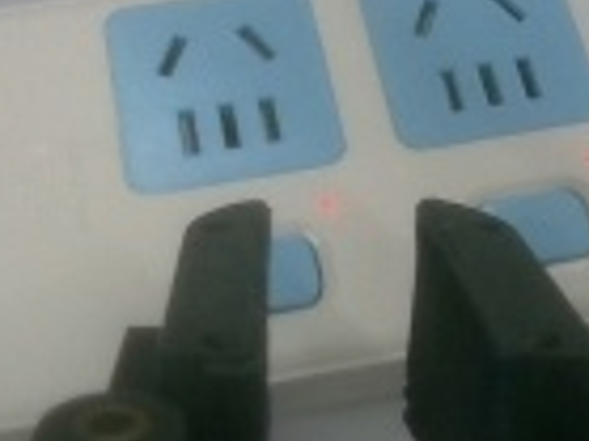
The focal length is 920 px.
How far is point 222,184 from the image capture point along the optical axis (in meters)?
0.140

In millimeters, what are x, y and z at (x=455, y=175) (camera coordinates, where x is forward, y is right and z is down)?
(142, 24, -7)

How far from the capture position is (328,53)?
0.489 feet

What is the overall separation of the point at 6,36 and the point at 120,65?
0.79 inches

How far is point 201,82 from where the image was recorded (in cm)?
14.6

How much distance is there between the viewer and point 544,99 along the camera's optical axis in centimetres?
14.7

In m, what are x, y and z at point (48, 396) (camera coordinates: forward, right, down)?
(0.127, -0.034, 0.024)

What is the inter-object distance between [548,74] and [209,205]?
5.8 cm

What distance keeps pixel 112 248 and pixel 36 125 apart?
0.024 metres

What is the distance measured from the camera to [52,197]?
138mm

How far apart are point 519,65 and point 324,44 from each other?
31mm

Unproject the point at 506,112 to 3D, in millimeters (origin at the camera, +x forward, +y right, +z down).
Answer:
(146, 33, -17)

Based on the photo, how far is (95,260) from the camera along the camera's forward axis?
13.5 centimetres

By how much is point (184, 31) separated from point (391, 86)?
0.114 feet

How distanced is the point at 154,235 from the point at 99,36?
36 millimetres

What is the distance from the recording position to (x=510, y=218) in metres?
0.139

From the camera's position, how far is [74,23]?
0.150 m

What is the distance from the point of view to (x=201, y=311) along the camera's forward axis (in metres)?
0.082
